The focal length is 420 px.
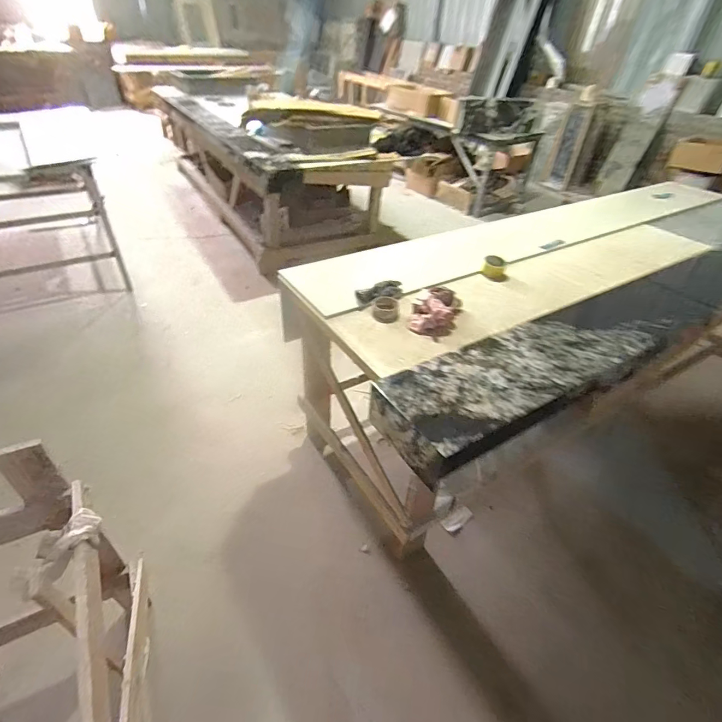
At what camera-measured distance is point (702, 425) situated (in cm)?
181.4

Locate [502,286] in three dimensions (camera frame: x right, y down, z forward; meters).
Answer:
(0.482, -0.251, 1.425)

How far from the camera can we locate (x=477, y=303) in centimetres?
132.1

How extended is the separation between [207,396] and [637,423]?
1940mm

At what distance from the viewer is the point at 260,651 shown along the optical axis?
1.244m

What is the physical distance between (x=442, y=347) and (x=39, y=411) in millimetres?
1846

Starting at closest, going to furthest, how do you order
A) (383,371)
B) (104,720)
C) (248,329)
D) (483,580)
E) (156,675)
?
1. (104,720)
2. (383,371)
3. (156,675)
4. (483,580)
5. (248,329)

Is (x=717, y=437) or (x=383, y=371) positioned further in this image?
(x=717, y=437)

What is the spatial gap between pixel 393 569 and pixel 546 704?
0.576 meters

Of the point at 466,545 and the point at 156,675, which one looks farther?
the point at 466,545

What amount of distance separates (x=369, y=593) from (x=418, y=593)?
224mm

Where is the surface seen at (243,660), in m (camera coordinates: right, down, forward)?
(-0.349, 0.893, 1.226)

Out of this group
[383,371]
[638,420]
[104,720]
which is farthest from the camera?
[638,420]

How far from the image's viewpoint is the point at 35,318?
7.530 ft

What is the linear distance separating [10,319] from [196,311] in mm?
927

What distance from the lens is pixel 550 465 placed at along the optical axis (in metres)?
1.754

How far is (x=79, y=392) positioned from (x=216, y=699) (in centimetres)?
152.4

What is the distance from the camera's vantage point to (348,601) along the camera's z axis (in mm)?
1329

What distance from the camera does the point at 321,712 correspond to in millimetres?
1127

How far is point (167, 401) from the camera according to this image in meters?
2.078

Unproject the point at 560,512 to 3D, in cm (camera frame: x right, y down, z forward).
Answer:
(82.7, 62.9, 171.7)

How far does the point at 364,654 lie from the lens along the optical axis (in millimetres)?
1220

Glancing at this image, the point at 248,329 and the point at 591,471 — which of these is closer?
the point at 591,471
